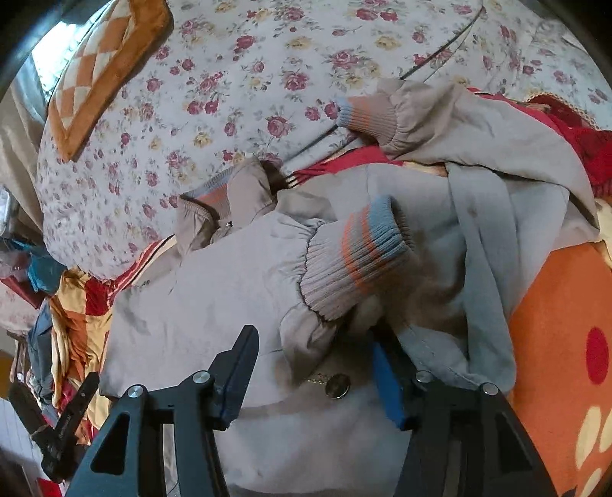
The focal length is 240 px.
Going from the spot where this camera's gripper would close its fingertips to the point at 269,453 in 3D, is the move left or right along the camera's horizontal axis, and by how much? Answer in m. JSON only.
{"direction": "left", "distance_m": 0.023}

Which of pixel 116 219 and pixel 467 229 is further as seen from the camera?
pixel 116 219

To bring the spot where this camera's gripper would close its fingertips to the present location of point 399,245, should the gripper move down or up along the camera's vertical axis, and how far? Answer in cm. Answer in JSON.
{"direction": "up", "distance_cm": 4.6}

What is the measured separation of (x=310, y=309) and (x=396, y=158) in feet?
0.58

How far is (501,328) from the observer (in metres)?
0.07

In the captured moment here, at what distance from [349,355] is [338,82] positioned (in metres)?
0.27

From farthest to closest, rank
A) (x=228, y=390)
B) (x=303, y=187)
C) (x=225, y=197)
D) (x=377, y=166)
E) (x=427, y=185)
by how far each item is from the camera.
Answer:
(x=225, y=197) → (x=303, y=187) → (x=377, y=166) → (x=427, y=185) → (x=228, y=390)

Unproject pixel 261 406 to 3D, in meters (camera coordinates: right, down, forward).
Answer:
(-0.030, 0.087, 0.132)

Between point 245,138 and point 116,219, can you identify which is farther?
point 116,219

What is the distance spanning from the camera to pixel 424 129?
16.8 centimetres

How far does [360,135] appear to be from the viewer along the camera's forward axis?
9.19 inches

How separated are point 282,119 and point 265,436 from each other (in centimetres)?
29.8

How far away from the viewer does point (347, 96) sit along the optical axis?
0.21 metres

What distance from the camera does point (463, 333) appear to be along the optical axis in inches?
3.69

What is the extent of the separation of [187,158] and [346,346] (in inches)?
12.12

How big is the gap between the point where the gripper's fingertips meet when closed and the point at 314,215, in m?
0.11

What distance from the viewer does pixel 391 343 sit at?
94 millimetres

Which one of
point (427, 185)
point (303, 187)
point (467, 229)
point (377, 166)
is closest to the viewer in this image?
point (467, 229)

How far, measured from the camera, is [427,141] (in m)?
0.17

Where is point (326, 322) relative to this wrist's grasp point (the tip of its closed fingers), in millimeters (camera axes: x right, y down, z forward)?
(7, -13, -21)

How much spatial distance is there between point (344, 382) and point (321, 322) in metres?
0.04

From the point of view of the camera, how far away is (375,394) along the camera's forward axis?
0.10 m

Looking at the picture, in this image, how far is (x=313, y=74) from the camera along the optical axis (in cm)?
19.8

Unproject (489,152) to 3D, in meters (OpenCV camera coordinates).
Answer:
(0.134, -0.088, 0.121)

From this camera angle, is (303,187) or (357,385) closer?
(357,385)

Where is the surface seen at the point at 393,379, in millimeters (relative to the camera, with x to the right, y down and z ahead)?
(31, 39, 75)
